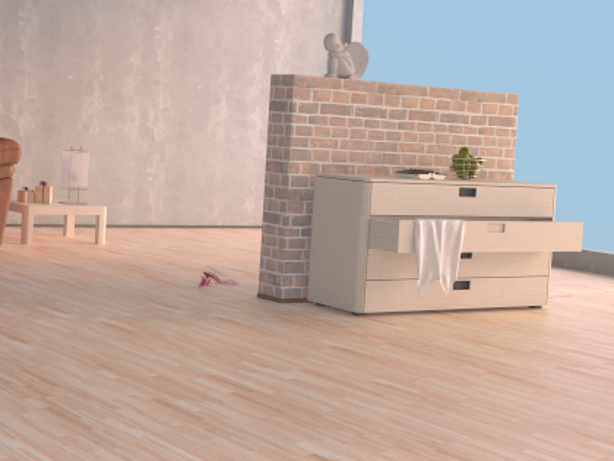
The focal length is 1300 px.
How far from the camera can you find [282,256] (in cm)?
601

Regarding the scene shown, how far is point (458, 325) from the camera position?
563 centimetres

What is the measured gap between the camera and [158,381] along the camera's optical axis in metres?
4.08

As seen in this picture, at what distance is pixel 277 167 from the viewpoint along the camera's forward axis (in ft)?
19.8

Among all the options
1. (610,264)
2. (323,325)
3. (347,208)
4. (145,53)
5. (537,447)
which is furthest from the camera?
(145,53)

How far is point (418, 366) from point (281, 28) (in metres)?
5.98

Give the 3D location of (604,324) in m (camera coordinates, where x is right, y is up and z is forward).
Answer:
(1.37, -0.43, 5.95)

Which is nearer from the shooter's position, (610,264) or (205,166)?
(610,264)

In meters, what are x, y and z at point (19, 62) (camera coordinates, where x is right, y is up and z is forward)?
(-1.99, 1.17, 9.01)

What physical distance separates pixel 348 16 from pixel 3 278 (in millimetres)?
4956

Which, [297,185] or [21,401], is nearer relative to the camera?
[21,401]

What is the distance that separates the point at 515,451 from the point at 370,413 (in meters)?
0.52

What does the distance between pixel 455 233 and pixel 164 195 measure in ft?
14.5

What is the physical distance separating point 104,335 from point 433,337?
1.33m

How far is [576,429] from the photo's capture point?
373cm

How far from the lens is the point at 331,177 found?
589 centimetres

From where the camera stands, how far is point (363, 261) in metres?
5.70

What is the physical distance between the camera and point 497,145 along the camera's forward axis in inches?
263

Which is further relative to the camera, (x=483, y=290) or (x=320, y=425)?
(x=483, y=290)

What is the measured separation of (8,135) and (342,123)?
3.67 meters

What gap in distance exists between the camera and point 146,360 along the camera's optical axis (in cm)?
441

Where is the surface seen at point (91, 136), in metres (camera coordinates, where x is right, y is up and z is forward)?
(-1.55, 0.68, 9.36)

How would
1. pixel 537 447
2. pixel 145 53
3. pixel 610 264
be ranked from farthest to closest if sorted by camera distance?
1. pixel 145 53
2. pixel 610 264
3. pixel 537 447
